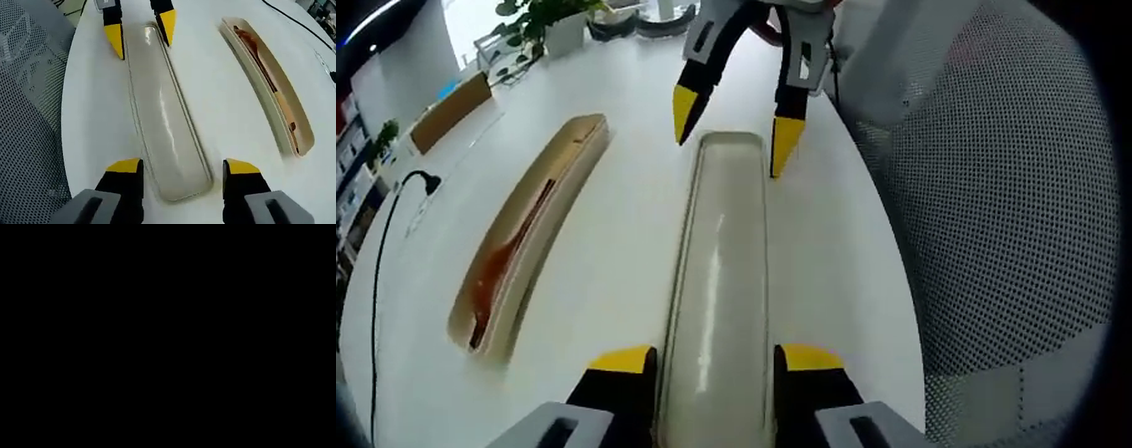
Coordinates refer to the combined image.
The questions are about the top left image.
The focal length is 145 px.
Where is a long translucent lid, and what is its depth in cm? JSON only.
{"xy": [162, 121], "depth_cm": 14.3}
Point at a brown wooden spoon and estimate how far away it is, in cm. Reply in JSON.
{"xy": [249, 42], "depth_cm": 19.9}
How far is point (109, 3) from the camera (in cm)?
12.7
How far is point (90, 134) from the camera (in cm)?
12.7
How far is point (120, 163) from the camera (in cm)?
9.1
